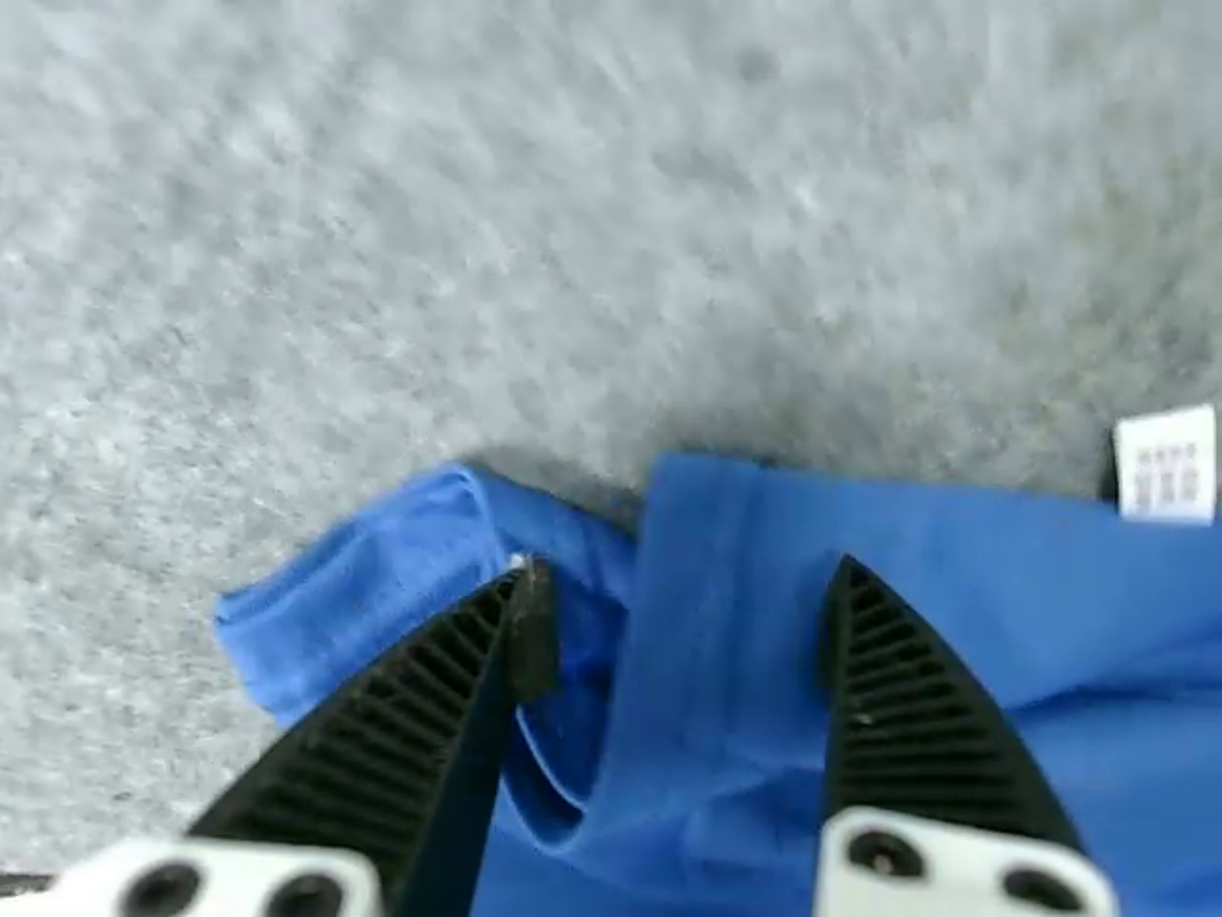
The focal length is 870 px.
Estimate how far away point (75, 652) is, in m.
0.172
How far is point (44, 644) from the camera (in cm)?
17.2
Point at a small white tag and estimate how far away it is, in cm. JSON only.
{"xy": [1165, 463], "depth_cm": 13.3}
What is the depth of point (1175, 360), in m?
0.131
